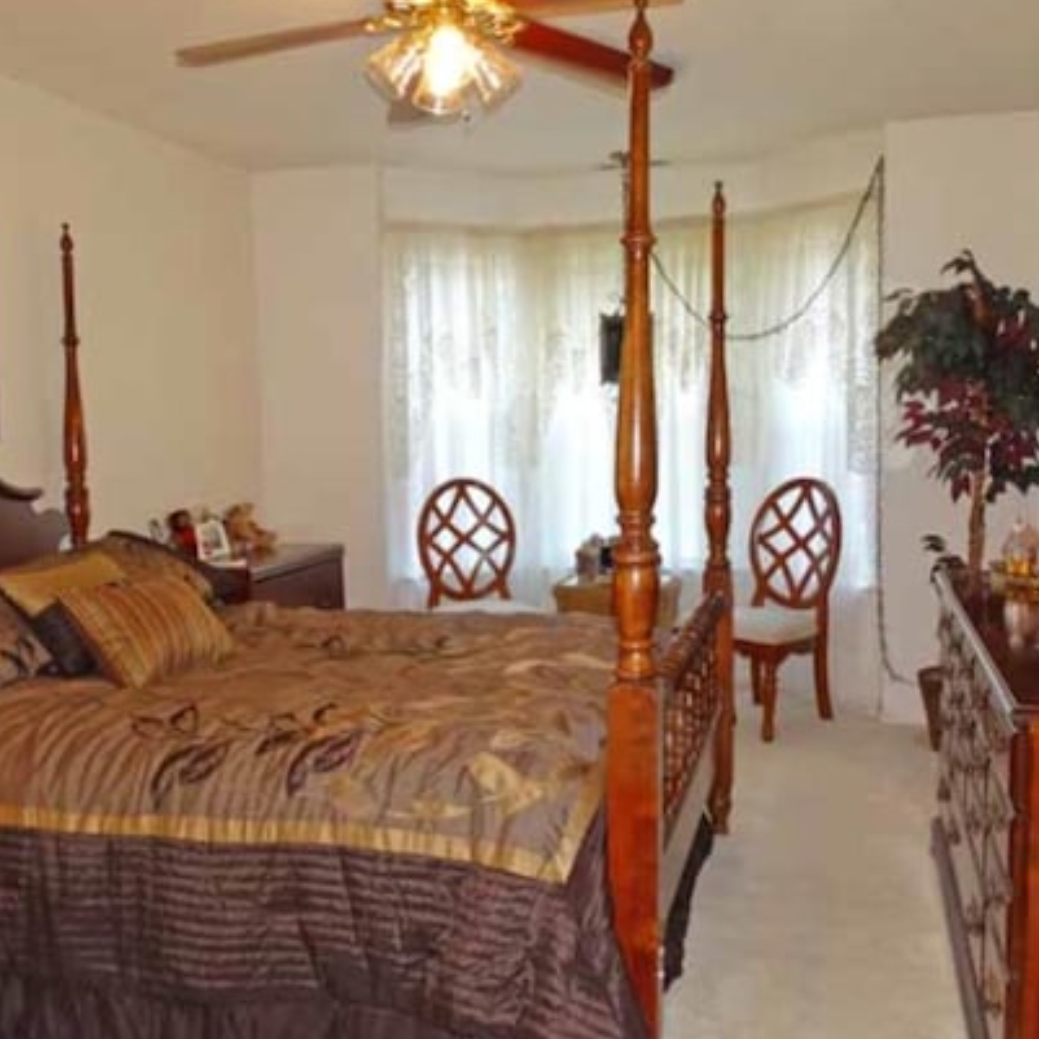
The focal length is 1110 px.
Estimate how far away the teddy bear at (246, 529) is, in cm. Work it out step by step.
Endpoints: (247, 502), (247, 556)
Physical size ≈ 23.1 cm
Apparent size = 556 - 502 = 54 px
Depth = focal length · physical size / apparent size = 1110 · 23.1 / 54 = 474.8 cm
